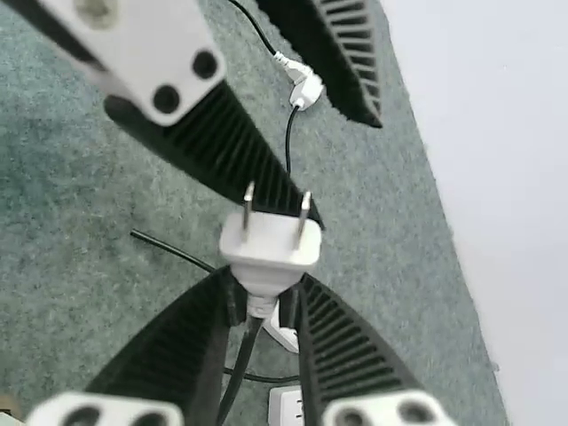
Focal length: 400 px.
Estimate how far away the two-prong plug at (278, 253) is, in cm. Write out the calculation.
True size ≈ 2.4 cm
Endpoints: (219, 244), (317, 260)
Size in pixels = √((317 − 219)² + (260 − 244)²) = 99 px
Distance from the camera = focal length × true size ÷ size in pixels = 400 × 2.4 ÷ 99 = 9.7 cm
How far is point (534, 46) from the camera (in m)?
0.43
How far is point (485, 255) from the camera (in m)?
0.53
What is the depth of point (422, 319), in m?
0.49
